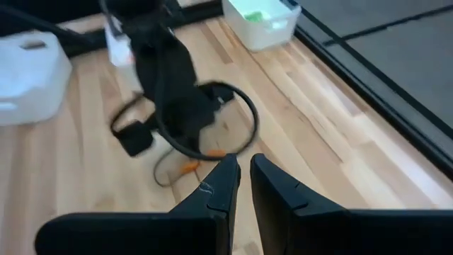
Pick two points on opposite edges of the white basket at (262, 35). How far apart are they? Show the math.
Physical span ≈ 16.7 cm
Edges: (229, 25), (294, 25)
Span in pixels = 294 - 229 = 65 px
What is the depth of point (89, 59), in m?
0.585
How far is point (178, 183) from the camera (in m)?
0.374
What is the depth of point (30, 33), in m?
0.529
